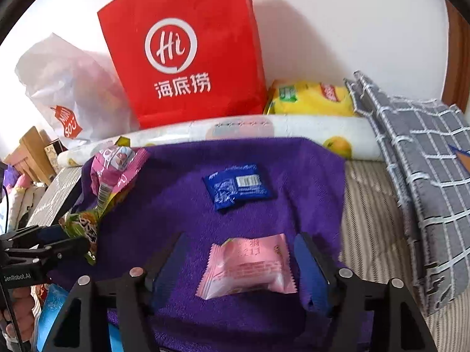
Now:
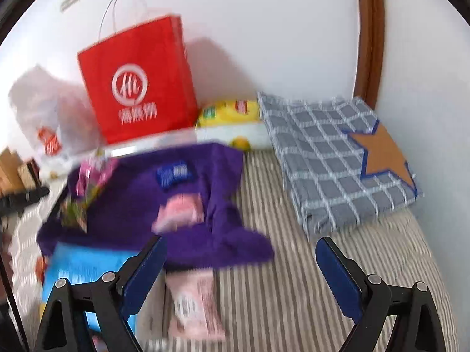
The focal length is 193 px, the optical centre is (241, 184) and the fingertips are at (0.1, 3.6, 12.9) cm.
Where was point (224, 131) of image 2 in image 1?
[314, 124]
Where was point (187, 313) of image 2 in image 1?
out of view
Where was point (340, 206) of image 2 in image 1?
[459, 264]
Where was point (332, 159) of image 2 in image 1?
[449, 188]
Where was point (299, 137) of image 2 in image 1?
[416, 148]
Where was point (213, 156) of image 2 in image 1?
[303, 162]
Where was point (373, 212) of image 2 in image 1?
out of view
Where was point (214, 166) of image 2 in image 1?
[304, 179]
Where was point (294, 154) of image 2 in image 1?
[424, 179]
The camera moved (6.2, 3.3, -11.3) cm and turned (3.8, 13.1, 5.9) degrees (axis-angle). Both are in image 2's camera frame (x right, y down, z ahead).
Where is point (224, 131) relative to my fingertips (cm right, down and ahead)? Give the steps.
Match in image 1: (314, 124)
Lens distortion: too large to triangulate
Estimated depth: about 34.4 cm
Right of the camera: about -3.0 cm
Down from the camera: about -9.8 cm
From the fingertips = (right, down, depth) - fingertips = (-3.0, -9.8, 34.4) - (0.1, 3.6, 12.9) = (-3.1, -13.4, 21.5) cm
Between the fingers? no
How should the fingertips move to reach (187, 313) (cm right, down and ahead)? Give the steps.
Match in image 1: out of view, so can't triangulate
Estimated depth: about 15.0 cm
Right of the camera: about -5.2 cm
Down from the camera: about 12.3 cm
From the fingertips = (right, down, depth) - fingertips = (-5.2, 12.3, 15.0) - (0.1, 3.6, 12.9) = (-5.3, 8.7, 2.1) cm
Between the fingers? no
